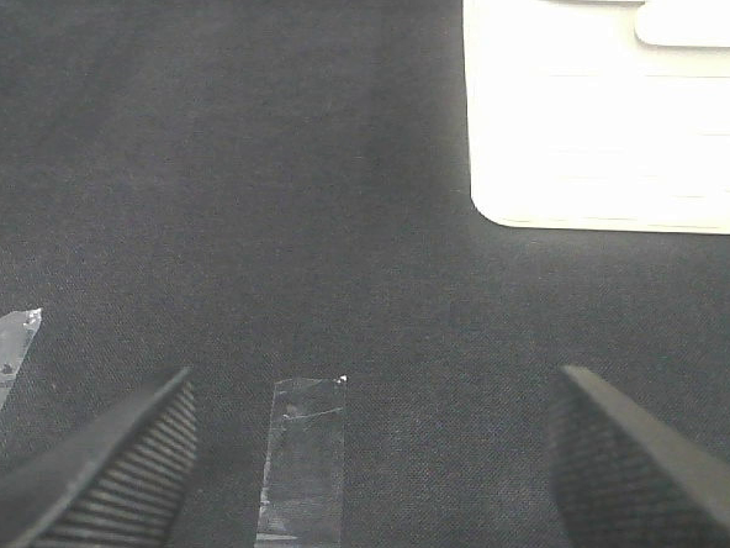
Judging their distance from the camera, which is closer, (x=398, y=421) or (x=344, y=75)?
(x=398, y=421)

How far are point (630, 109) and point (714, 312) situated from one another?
0.150 meters

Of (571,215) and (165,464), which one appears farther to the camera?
(571,215)

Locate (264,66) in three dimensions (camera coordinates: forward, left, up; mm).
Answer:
(573, 94, 194)

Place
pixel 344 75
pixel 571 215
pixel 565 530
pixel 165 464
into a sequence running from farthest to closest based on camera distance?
1. pixel 344 75
2. pixel 571 215
3. pixel 565 530
4. pixel 165 464

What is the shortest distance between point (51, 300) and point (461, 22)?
44.6 cm

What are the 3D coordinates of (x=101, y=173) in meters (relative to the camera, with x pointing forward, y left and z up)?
(0.493, 0.209, 0.080)

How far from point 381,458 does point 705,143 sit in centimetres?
26.4

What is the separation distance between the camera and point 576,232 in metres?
0.444

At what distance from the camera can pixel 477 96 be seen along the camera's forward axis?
390 mm

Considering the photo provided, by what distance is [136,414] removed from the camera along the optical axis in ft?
0.316

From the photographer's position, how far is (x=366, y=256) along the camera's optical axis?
437mm

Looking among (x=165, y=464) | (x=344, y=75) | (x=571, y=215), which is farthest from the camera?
(x=344, y=75)

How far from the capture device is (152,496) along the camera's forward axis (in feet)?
0.328

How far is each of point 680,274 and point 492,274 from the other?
12.6cm

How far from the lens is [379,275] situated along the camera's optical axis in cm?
42.7

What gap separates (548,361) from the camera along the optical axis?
384mm

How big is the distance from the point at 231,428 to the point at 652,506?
309mm

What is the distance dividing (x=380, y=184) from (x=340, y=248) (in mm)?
70

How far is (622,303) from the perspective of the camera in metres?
0.408

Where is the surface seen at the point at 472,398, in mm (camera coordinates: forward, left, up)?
(371, -64, -74)

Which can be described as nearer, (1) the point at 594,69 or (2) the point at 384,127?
(1) the point at 594,69

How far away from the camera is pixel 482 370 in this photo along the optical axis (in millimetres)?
381
